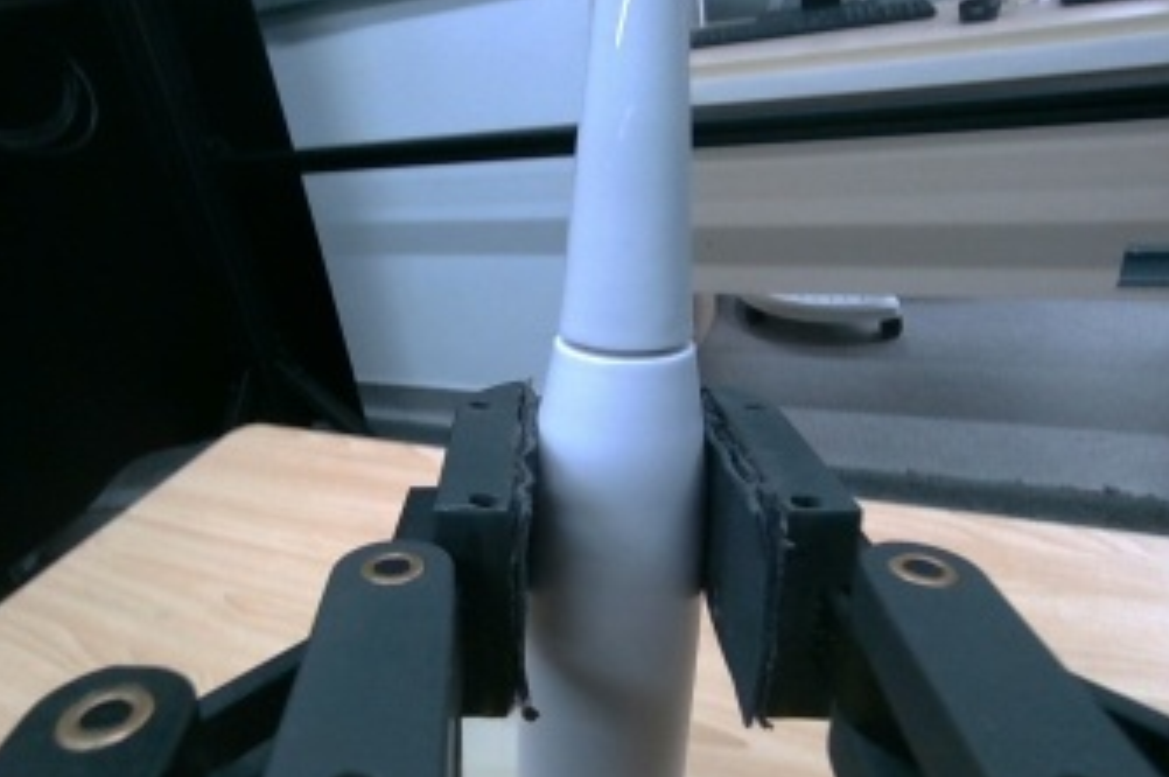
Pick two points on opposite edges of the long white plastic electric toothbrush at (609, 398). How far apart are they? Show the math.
True size: about 1.8 cm
Endpoints: (545, 395), (698, 404)
Size in pixels = sqrt((698 - 545)^2 + (404 - 395)^2) = 153 px
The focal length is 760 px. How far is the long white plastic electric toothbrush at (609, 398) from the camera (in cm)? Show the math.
Distance from the camera = focal length * true size / size in pixels = 760 * 1.8 / 153 = 8.9 cm
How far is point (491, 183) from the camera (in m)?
1.473
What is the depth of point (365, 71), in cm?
148.2
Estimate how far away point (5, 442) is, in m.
1.255
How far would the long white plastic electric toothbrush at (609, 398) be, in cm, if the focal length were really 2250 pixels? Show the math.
Distance from the camera = focal length * true size / size in pixels = 2250 * 1.8 / 153 = 26.5 cm
